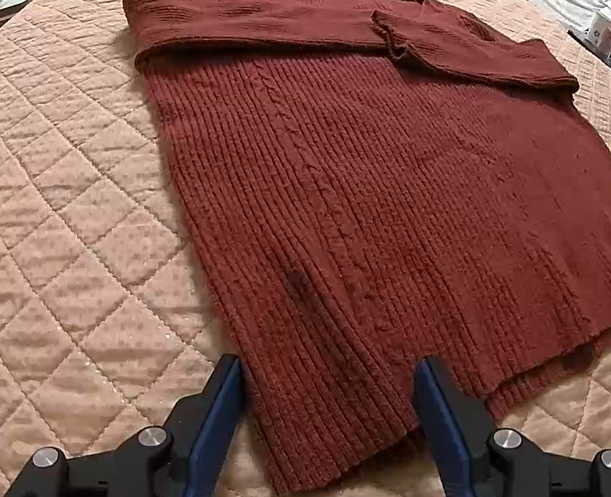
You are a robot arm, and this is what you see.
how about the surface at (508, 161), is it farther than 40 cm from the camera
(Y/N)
N

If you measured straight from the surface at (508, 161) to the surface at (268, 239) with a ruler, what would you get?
Roughly 15.1 cm.

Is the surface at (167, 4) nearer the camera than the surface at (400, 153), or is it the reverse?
The nearer one is the surface at (400, 153).

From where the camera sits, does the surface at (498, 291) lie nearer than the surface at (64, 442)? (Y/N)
N

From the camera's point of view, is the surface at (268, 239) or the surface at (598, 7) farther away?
That would be the surface at (598, 7).

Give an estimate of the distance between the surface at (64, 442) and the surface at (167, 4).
I get 26.2 cm.

